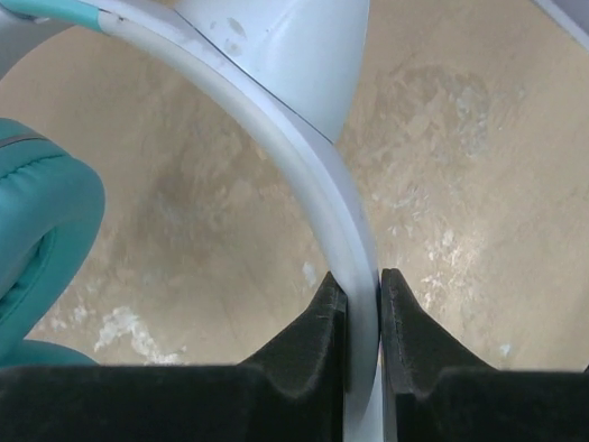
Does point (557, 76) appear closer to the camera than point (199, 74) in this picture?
No
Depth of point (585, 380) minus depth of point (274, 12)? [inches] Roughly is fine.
-3
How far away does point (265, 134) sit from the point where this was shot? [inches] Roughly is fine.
4
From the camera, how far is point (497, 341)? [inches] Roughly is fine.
13
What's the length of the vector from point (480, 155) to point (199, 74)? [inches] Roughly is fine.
10
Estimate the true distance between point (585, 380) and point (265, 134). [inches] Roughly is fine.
4
